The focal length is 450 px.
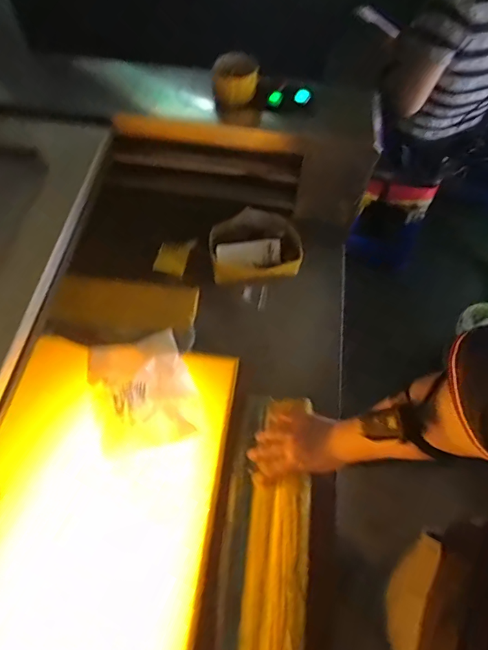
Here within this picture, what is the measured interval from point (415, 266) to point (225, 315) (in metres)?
1.000

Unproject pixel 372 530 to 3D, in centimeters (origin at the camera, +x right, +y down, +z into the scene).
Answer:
(37.0, 58.3, 140.0)

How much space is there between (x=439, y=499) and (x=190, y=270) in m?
0.966

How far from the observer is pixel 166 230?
1026 mm

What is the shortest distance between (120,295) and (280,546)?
1.857ft

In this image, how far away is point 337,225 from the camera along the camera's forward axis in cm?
100.7

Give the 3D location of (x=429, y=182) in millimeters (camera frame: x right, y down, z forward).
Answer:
(601, -470, 1437)

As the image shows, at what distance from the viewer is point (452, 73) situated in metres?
1.103

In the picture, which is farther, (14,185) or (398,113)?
(398,113)

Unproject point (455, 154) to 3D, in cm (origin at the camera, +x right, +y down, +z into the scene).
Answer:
(64.8, -53.2, 135.6)

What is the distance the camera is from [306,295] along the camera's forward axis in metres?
1.072

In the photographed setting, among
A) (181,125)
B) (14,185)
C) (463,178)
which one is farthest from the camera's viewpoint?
(463,178)

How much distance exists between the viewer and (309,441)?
2.378 feet

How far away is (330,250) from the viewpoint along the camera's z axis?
105.1 centimetres

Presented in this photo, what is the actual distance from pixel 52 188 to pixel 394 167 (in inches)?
40.98

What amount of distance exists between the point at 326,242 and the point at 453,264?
0.893 meters

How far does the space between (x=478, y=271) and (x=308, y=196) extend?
1.063 m

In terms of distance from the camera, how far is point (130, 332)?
36.54 inches

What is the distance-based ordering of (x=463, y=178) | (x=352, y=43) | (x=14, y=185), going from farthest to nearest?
(x=463, y=178) > (x=352, y=43) > (x=14, y=185)

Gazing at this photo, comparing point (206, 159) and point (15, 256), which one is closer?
point (206, 159)

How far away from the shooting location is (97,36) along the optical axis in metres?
1.351

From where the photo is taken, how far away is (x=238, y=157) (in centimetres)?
85.4

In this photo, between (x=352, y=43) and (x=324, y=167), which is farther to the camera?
(x=352, y=43)
